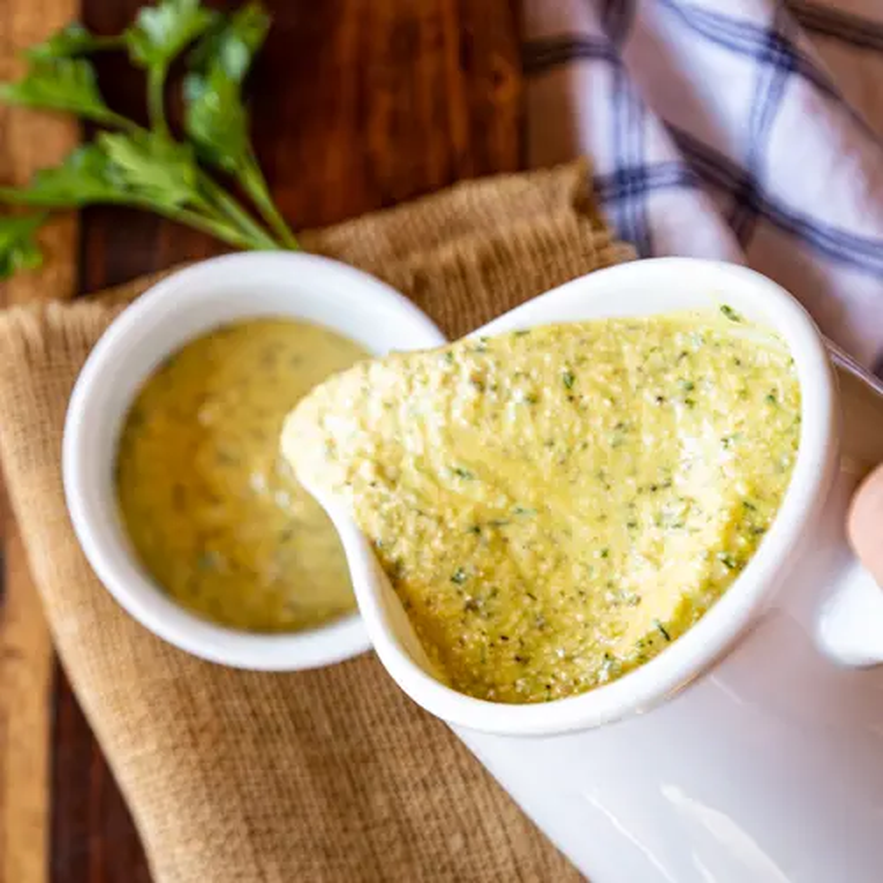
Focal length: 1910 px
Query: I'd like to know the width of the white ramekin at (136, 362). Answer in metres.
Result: About 0.086 m
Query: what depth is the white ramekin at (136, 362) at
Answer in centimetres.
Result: About 42.1 cm
